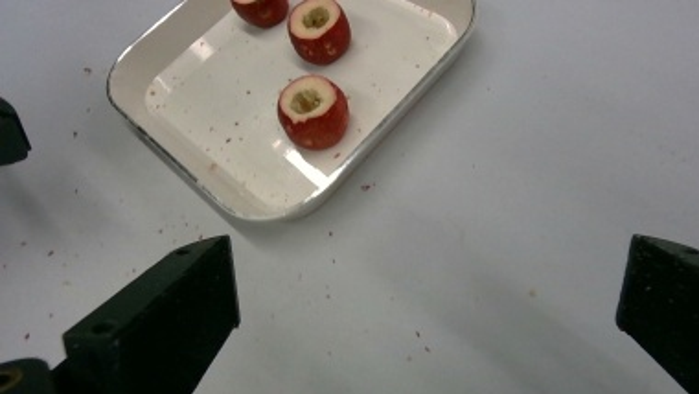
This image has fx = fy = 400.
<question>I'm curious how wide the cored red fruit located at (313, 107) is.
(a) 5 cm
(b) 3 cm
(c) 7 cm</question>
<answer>(b) 3 cm</answer>
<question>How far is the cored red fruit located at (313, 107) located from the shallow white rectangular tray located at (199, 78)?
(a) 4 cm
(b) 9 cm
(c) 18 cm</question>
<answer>(b) 9 cm</answer>
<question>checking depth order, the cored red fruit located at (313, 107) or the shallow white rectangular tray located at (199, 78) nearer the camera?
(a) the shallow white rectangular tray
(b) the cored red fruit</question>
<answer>(b) the cored red fruit</answer>
